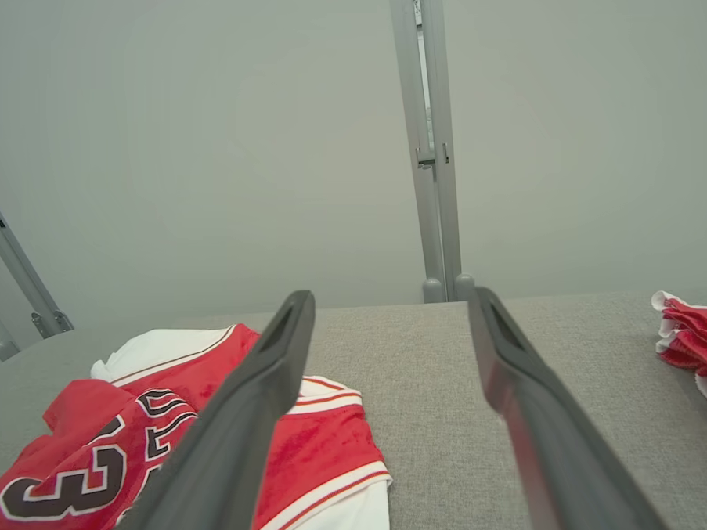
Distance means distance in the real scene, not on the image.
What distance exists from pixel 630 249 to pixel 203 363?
74.1 centimetres

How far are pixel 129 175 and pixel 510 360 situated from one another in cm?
91.4

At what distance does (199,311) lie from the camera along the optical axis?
0.946m

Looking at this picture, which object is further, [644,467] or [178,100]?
[178,100]

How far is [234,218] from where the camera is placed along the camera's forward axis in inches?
32.11

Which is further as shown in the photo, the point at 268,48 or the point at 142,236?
the point at 142,236

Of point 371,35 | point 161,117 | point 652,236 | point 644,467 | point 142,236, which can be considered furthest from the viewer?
point 142,236

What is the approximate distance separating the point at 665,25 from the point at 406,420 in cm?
67.7

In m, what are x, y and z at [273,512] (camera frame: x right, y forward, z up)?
(-0.053, 0.253, -0.164)

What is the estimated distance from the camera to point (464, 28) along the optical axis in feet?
1.940

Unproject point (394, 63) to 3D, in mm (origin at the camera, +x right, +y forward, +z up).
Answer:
(68, 627, 330)

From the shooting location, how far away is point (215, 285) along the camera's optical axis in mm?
904

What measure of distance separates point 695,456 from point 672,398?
54 millimetres

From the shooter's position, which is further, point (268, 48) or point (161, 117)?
point (161, 117)

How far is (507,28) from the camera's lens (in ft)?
1.895

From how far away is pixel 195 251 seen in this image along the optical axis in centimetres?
87.2

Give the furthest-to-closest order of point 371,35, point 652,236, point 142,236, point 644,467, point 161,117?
point 142,236, point 161,117, point 652,236, point 371,35, point 644,467

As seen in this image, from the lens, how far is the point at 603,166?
2.077 ft

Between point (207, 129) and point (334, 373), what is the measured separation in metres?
0.574

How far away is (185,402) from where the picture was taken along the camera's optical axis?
1.123 ft

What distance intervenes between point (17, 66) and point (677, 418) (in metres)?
1.137

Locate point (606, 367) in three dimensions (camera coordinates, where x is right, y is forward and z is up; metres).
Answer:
(0.218, 0.316, -0.089)

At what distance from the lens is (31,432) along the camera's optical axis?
390mm
